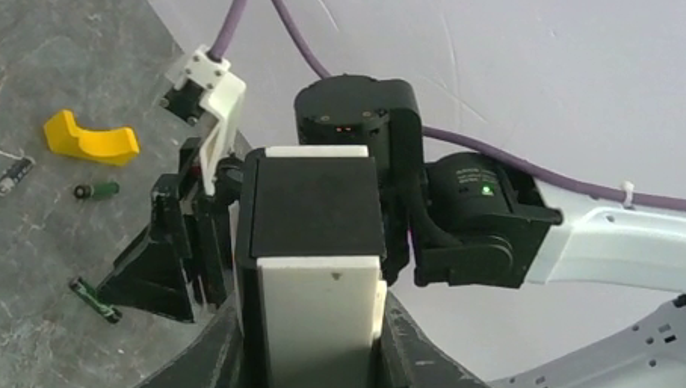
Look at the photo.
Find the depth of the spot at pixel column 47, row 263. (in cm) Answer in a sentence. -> The distance from the camera to the spot at pixel column 47, row 263 comes out to 44.4 centimeters.
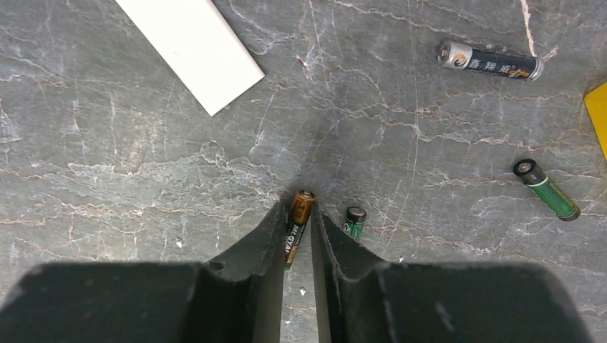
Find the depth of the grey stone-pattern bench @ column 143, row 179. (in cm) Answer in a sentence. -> The distance from the camera to the grey stone-pattern bench @ column 143, row 179 comes out to 14.3 centimeters.
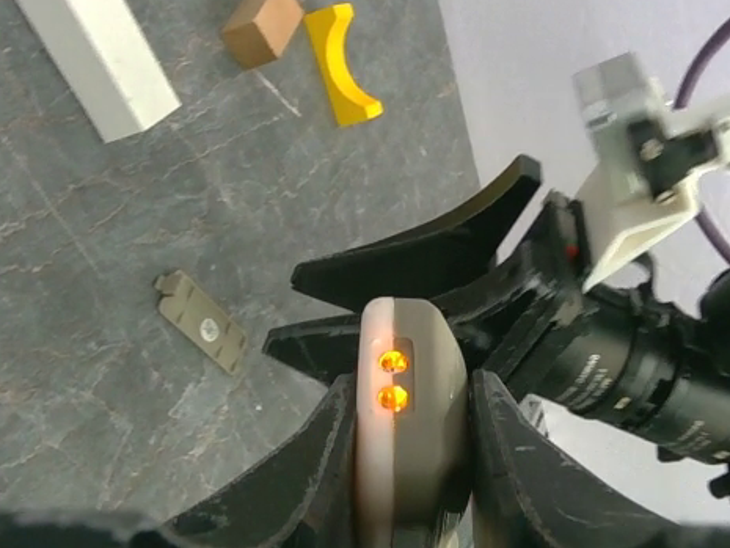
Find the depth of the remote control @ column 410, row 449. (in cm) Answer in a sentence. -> The distance from the camera to the remote control @ column 410, row 449 comes out to 11.3 centimeters.
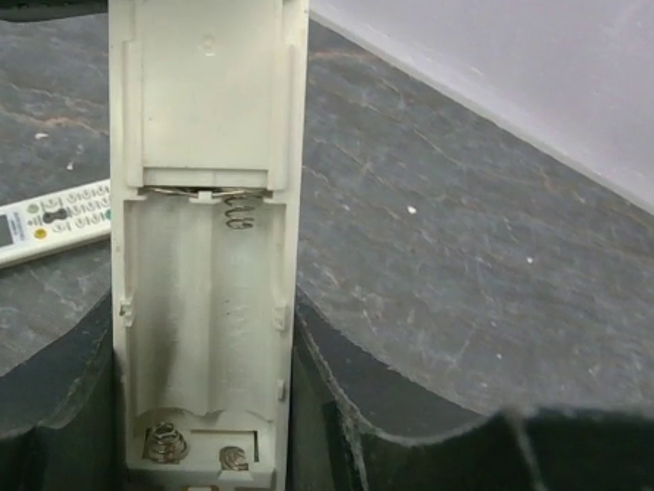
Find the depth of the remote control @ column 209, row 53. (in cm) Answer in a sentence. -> The distance from the camera to the remote control @ column 209, row 53 comes out to 9.0 centimeters.
